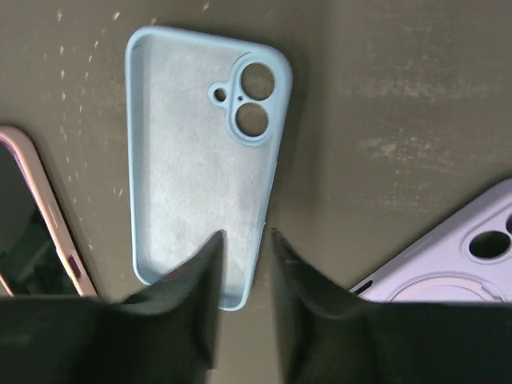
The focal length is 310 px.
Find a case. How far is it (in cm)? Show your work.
Location: (202, 175)
Edges: (129, 155), (272, 182)
Apparent size = √((272 − 129)² + (182 − 155)²) = 146 px
Real size ≈ 7.9 cm
Distance = focal length × real size ÷ apparent size = 310 × 7.9 ÷ 146 = 16.8 cm
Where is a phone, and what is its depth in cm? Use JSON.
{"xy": [40, 260], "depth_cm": 21.7}
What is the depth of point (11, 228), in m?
0.208
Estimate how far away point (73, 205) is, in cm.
20.2
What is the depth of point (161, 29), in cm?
13.7
